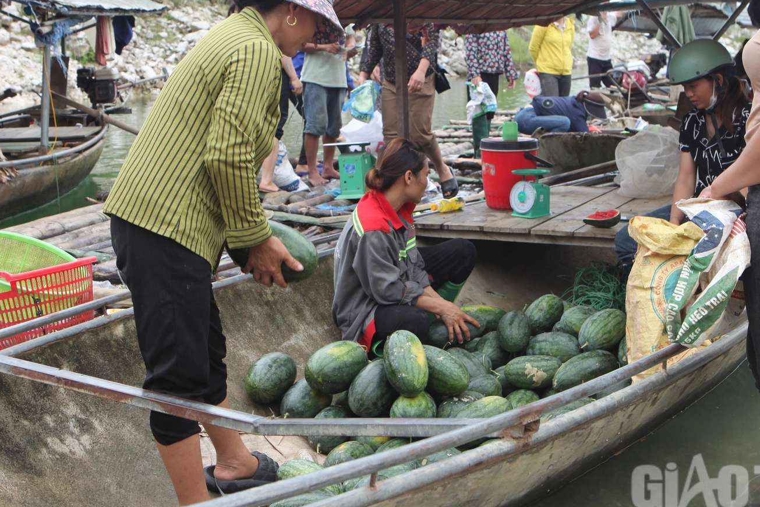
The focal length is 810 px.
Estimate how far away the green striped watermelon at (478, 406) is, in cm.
320.5
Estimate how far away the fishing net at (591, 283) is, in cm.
449.2
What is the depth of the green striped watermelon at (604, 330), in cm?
377.0
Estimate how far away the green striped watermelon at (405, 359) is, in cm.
326.2
